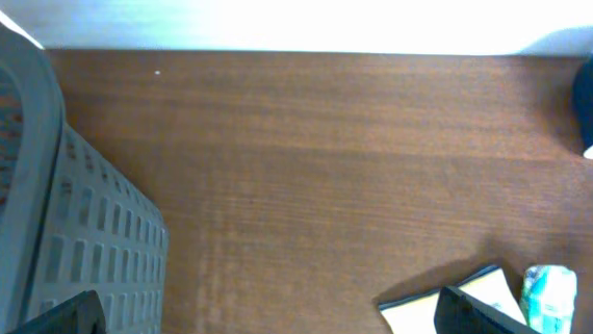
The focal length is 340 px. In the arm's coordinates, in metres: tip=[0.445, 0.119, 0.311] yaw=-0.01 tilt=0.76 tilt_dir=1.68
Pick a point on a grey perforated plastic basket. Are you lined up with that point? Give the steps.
Grey perforated plastic basket: pixel (60, 213)
Where the gripper would land if lowered straight down: (301, 297)
Gap right in the picture ≈ -0.137 m
Gap up in the picture ≈ 0.048 m
Picture right, in the arm's axes = (cos(yaw), sin(yaw)) = (cos(-0.01), sin(-0.01)) = (1.000, -0.010)
Picture up, in the arm's axes = (-sin(yaw), cos(yaw)) = (0.010, 1.000)
Move = gap right × picture right + gap up × picture up = -0.137 × (1.000, -0.010) + 0.048 × (0.010, 1.000) = (-0.137, 0.049) m
Target = tip + move = (0.445, 0.119) + (-0.137, 0.049) = (0.308, 0.168) m
Length of the move = √((-0.137)² + 0.049²) = 0.145 m
Lined up (within 0.02 m)? 0.145 ≥ 0.02, so no
